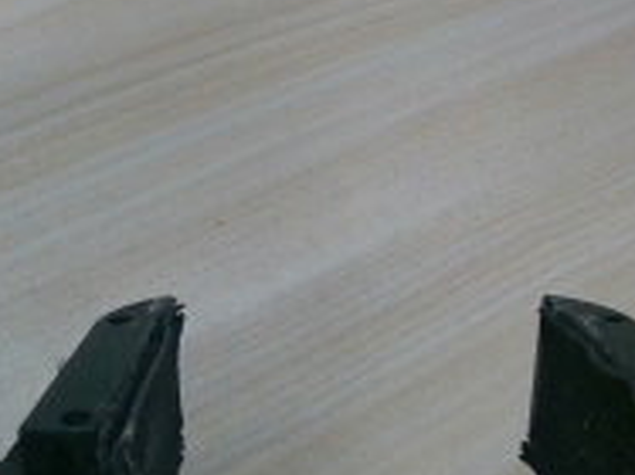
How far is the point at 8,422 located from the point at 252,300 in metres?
0.053

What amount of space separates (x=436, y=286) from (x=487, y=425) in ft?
0.105

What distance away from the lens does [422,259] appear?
0.167m

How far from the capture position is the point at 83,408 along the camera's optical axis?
7.1 centimetres

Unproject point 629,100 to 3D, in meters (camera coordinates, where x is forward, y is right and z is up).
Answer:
(0.201, 0.083, 0.036)

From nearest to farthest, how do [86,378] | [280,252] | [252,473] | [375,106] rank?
[86,378] → [252,473] → [280,252] → [375,106]

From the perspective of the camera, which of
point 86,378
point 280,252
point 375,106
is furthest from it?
point 375,106

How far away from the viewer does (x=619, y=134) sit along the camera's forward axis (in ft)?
0.641

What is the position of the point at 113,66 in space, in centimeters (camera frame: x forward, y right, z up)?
(17.0, -4.7, 3.9)

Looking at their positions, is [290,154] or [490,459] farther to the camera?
[290,154]

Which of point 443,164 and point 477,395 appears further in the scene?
point 443,164

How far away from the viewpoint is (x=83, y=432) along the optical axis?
6.7 centimetres

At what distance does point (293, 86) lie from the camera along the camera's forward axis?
0.179 m

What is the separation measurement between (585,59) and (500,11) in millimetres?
26

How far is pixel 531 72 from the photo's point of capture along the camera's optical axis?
0.648 ft

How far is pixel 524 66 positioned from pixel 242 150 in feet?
0.265

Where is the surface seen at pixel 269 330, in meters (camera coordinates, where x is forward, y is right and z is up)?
(0.151, -0.010, -0.019)

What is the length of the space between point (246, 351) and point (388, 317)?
1.26 inches

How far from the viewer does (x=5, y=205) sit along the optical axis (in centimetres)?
15.0

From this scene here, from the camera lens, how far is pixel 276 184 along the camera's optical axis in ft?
0.547

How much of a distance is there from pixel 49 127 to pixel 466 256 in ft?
0.317

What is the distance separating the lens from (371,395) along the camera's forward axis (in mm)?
150

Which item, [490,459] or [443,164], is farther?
[443,164]
